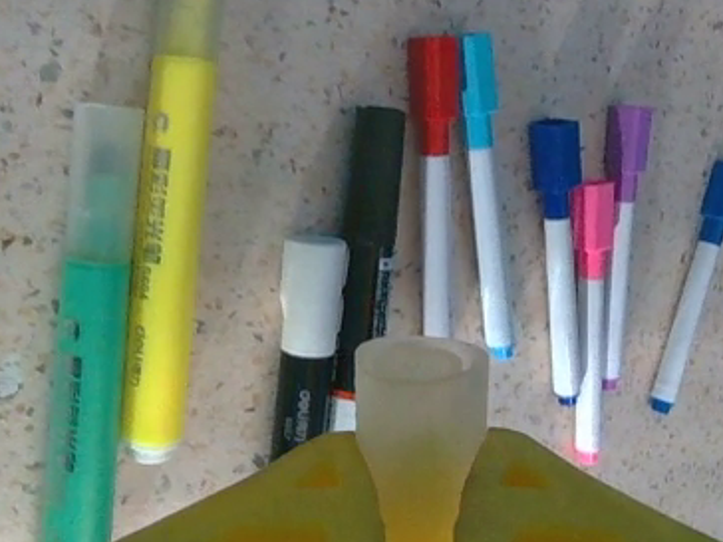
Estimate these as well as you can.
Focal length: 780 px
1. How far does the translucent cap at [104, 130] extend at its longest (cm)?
4 cm.
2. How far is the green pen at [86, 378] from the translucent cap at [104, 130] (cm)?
6 cm.
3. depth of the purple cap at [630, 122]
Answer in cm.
28 cm.
